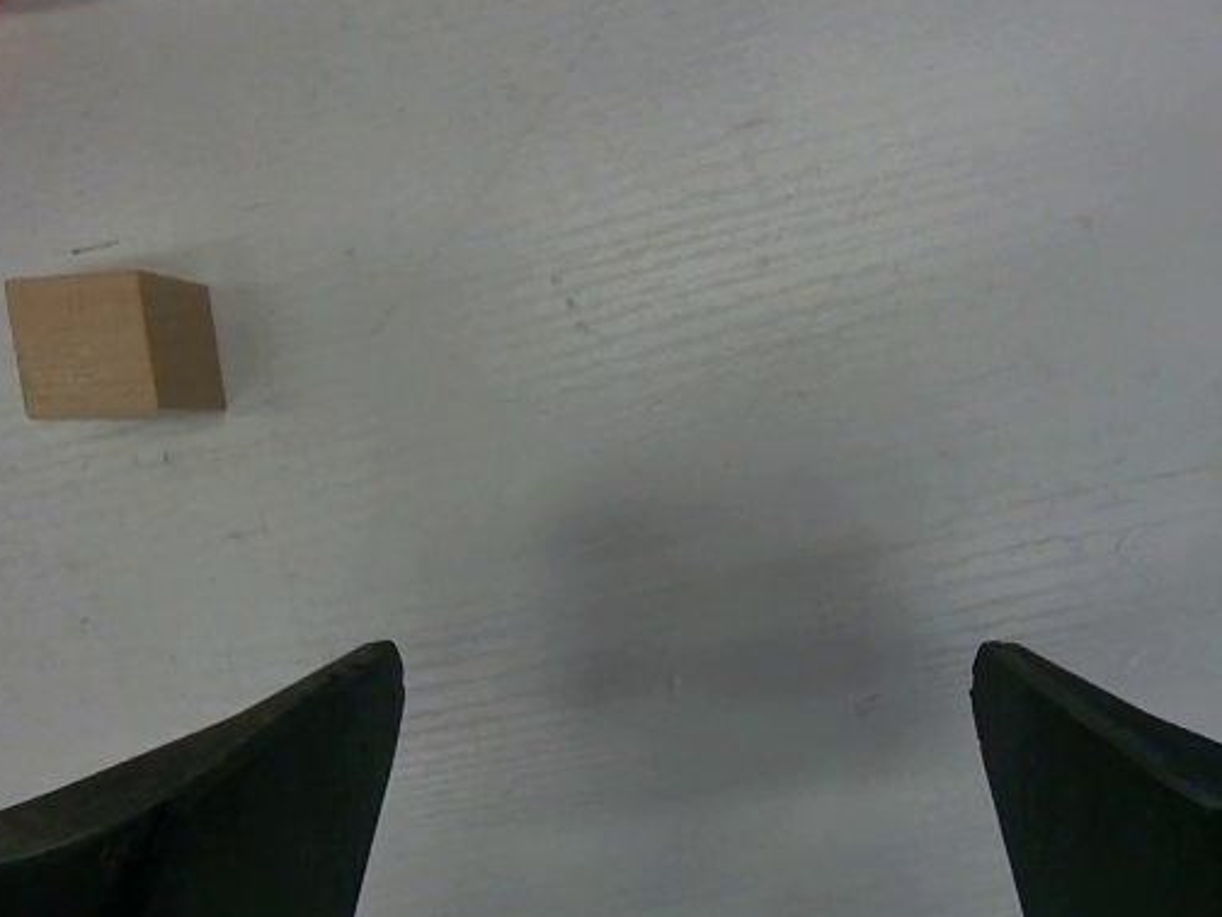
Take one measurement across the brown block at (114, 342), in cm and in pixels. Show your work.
Actual size ~ 2.5 cm
Edge pixels: (110, 272), (120, 415)
Apparent size = sqrt((120 - 110)**2 + (415 - 272)**2) = 143 px
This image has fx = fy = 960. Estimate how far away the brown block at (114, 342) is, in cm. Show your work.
Depth = focal length * actual size / apparent size = 960 * 2.5 / 143 = 16.8 cm
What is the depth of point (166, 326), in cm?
17.1
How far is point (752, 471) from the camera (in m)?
0.188
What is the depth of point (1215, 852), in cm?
8.1
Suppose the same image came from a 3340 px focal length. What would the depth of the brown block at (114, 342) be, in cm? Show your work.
Depth = focal length * actual size / apparent size = 3340 * 2.5 / 143 = 58.4 cm
